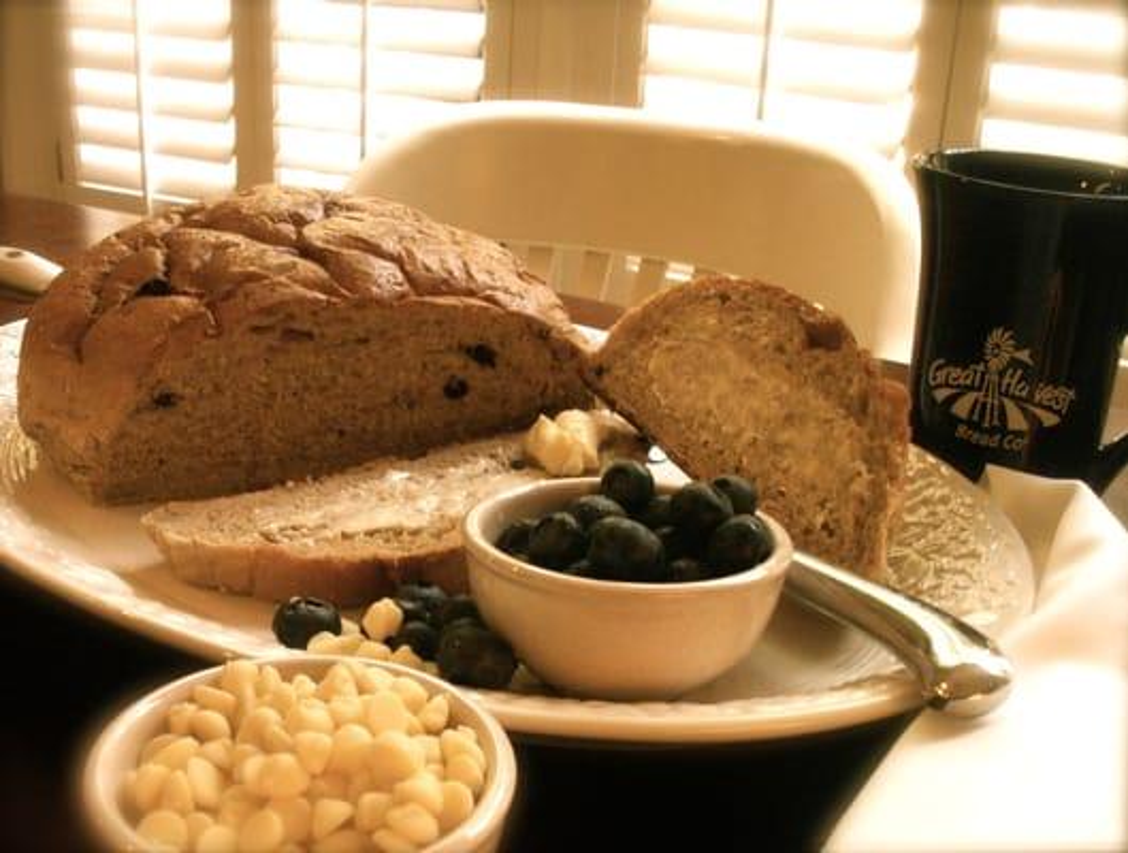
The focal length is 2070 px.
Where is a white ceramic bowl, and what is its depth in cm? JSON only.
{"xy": [613, 610], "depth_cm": 52.3}
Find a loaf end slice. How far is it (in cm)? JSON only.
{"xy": [340, 527], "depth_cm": 62.4}
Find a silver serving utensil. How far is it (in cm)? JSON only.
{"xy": [911, 636], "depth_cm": 52.2}
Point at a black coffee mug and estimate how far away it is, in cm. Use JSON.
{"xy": [1018, 312], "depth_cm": 61.6}
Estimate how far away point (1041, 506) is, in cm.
61.1
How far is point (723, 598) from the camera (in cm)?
52.6
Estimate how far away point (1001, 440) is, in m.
0.63
